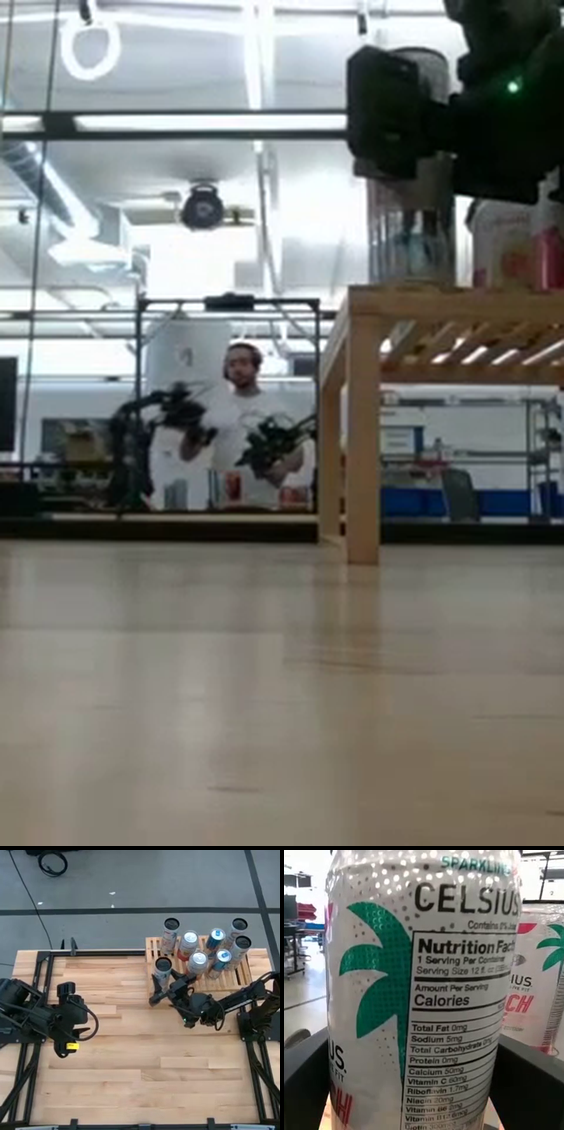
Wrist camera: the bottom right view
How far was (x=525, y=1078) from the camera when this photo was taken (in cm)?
7.9

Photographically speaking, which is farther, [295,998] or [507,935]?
[295,998]

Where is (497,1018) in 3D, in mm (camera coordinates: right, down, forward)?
(21, 8, 77)

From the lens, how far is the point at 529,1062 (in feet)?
0.255

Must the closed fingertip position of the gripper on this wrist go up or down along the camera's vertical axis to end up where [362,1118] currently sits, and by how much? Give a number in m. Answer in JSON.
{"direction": "down", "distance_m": 0.021}

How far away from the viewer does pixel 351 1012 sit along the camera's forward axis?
2.66 inches

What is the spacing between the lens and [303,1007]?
297.9cm

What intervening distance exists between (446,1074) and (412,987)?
0.027 metres

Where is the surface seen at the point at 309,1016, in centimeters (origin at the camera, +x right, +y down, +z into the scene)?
(-131.7, 30.9, 272.5)

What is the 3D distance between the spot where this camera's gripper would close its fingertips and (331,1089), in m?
0.040

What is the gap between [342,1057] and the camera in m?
0.073

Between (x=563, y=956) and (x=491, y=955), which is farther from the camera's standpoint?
(x=563, y=956)

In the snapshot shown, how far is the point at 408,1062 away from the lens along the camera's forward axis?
68 millimetres

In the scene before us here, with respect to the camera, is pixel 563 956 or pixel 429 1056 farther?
pixel 563 956

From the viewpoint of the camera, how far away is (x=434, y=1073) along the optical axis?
7.0cm

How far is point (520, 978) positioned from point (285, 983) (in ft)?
14.183

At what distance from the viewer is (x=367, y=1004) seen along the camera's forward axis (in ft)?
0.214

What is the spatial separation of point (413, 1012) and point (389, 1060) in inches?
0.61

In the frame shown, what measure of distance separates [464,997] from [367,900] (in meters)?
0.034

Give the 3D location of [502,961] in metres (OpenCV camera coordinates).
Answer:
(0.021, -0.008, 0.071)

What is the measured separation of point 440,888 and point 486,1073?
0.056 metres

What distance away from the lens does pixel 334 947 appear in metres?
0.067

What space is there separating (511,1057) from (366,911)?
64 millimetres

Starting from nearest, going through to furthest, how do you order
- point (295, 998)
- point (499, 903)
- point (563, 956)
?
point (499, 903) < point (563, 956) < point (295, 998)

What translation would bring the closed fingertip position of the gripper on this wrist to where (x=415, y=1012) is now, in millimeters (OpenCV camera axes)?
(5, -13, -45)

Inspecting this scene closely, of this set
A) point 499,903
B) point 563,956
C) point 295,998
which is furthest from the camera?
point 295,998

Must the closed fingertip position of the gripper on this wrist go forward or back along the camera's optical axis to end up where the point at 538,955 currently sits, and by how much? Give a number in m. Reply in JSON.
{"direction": "forward", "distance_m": 0.088}
